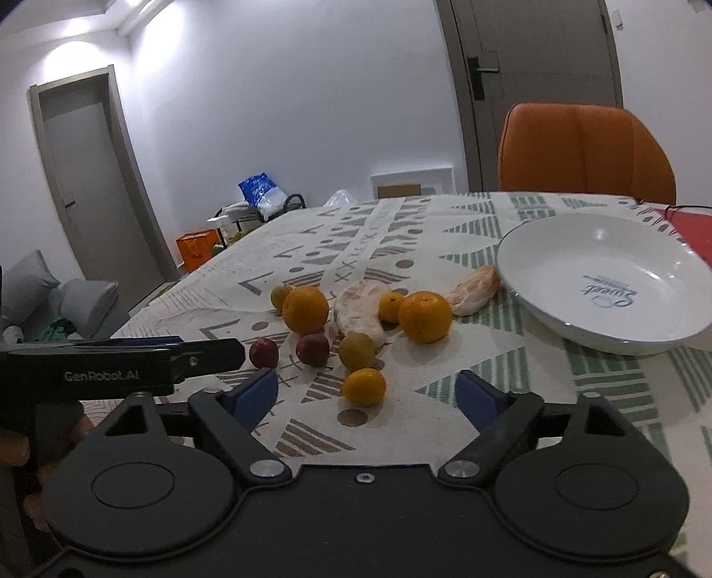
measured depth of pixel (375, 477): 5.5 cm
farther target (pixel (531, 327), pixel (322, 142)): Pixel (322, 142)
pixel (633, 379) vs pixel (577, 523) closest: Pixel (577, 523)
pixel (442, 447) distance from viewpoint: 16.4 cm
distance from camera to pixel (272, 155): 190.6 cm
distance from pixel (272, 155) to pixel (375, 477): 214.0 cm
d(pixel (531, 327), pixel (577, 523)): 21.0 cm
